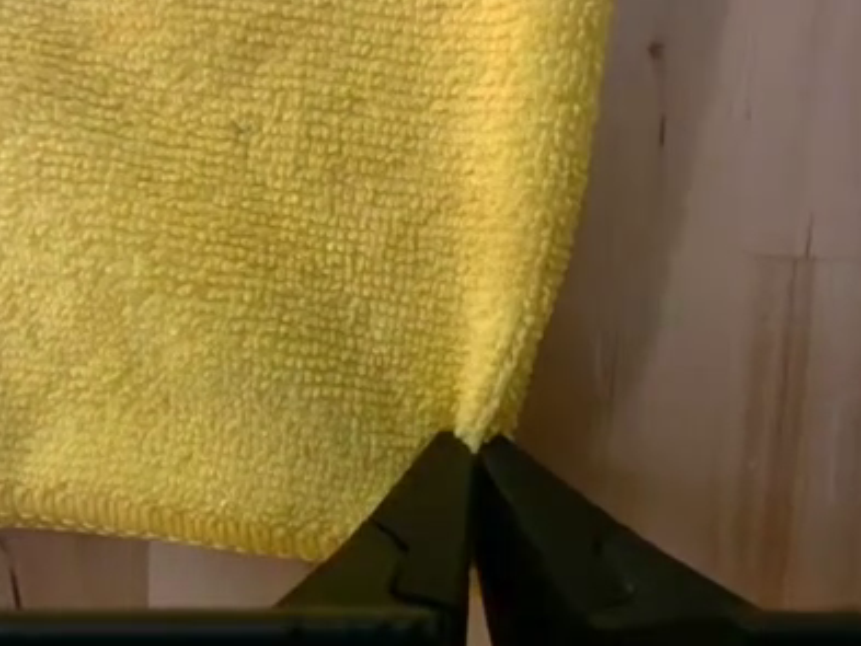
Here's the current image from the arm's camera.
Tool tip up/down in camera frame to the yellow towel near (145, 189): up
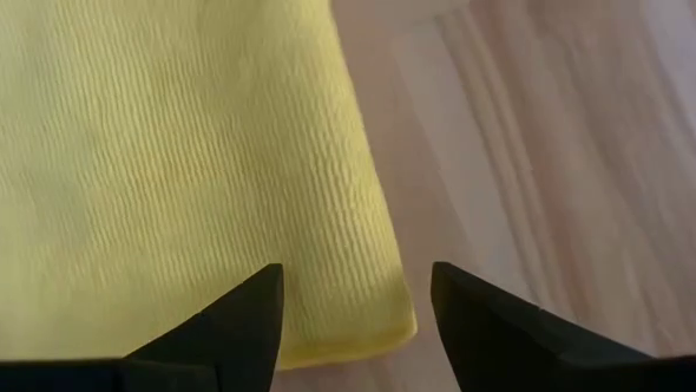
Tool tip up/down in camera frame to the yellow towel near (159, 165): up
